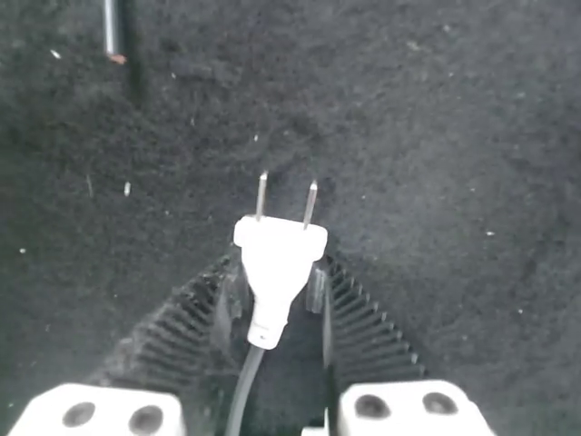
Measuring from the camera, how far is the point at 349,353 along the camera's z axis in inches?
3.50

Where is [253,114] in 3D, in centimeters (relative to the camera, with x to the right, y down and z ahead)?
(-0.8, -2.5, 10.6)

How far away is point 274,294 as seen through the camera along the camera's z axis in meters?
0.113

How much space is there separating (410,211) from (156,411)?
7.9 centimetres

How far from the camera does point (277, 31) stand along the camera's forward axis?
0.325 feet

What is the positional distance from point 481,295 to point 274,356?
0.065m

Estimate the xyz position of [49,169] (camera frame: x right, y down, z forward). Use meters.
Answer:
(-0.063, -0.011, 0.111)

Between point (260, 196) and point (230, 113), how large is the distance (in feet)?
0.075

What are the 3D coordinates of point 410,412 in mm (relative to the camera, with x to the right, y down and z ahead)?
(22, 35, 73)

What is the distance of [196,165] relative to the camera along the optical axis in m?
0.110

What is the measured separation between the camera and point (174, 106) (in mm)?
105

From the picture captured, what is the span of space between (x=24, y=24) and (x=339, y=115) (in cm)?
7.9

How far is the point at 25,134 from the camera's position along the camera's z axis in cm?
10.8

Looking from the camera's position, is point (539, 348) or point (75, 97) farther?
point (539, 348)

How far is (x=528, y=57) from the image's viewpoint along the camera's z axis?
0.330ft

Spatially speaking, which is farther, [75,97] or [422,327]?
[422,327]

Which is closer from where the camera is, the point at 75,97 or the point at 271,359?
the point at 75,97

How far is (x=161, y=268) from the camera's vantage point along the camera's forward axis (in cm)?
12.0

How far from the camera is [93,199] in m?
0.113

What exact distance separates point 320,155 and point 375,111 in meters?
0.018
